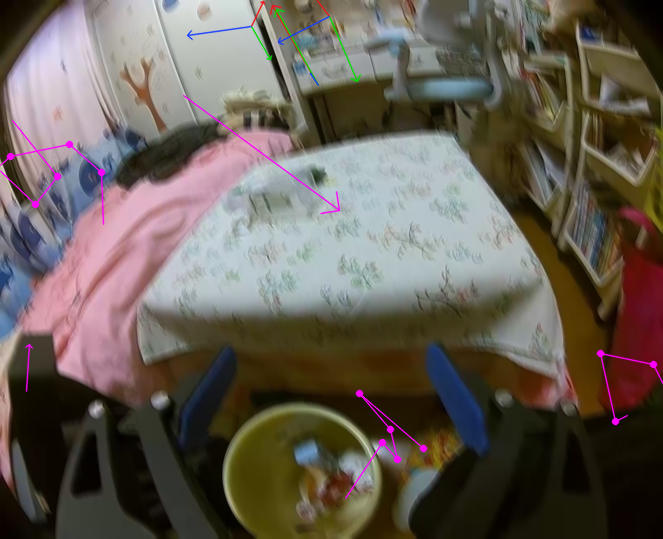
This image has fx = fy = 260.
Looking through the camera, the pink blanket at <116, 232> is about 17 inches away.
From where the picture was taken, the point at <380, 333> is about 9 inches away.
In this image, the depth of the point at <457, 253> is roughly 8 inches.
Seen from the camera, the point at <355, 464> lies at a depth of 16 inches.
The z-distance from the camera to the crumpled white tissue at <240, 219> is 14 inches.
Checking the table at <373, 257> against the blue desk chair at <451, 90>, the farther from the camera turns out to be the blue desk chair.
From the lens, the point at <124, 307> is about 12 inches away.
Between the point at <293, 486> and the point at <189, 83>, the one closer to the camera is the point at <293, 486>.
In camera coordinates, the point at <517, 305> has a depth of 7 inches.
